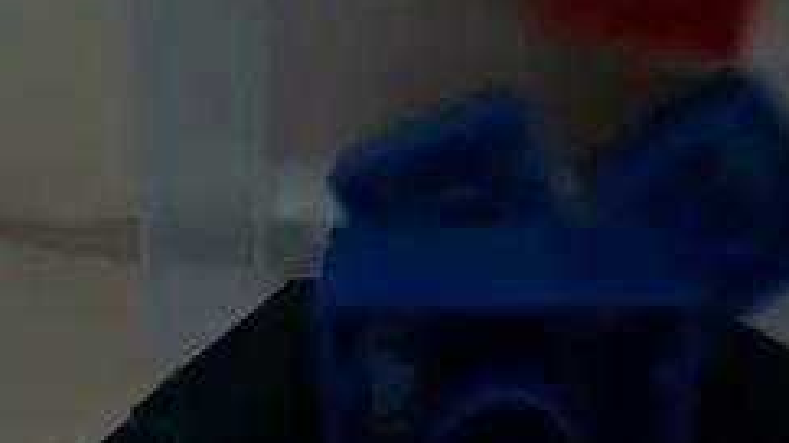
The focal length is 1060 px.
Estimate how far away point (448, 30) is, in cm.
18.6
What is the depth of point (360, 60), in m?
0.188
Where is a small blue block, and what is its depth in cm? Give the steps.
Position in the image: (718, 184)
Endpoints: (663, 116), (782, 295)
Size in the image = √((782 - 663)² + (295 - 116)²) = 215 px
True size ≈ 3.5 cm
Distance from the camera = focal length × true size / size in the image = 1060 × 3.5 / 215 = 17.3 cm
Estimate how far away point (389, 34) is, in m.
0.187
